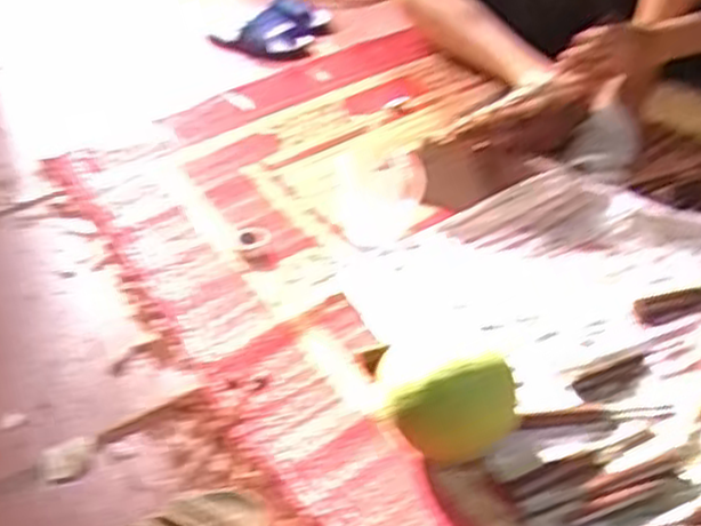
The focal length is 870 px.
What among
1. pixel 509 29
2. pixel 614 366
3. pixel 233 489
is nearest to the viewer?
pixel 233 489

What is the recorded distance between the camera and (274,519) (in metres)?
0.819

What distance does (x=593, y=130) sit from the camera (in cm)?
127.7

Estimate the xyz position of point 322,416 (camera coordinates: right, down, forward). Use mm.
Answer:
(-30, 165, 930)

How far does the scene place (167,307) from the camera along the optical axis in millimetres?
1088

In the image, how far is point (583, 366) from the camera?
954 millimetres

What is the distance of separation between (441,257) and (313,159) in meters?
0.309

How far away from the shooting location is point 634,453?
33.89 inches

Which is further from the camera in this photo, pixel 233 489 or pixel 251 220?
pixel 251 220

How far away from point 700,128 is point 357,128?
51.4 cm

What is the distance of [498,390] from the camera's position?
0.819 meters

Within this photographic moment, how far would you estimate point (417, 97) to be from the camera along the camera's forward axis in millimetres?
1461

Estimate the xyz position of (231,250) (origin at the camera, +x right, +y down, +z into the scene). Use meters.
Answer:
(-0.160, -0.016, 1.166)

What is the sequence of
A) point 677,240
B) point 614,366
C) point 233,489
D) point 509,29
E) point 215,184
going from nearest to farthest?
point 233,489, point 614,366, point 677,240, point 215,184, point 509,29

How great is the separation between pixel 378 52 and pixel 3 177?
0.684 metres

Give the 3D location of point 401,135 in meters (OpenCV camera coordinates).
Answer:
(0.078, -0.197, 1.363)

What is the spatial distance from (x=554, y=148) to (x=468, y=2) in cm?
34.1

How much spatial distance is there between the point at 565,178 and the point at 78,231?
67.9 cm

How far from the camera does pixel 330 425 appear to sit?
917 mm

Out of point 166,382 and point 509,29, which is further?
point 509,29

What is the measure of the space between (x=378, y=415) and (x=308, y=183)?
46.6cm

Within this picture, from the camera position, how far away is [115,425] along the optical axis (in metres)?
0.940

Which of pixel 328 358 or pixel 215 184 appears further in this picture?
pixel 215 184
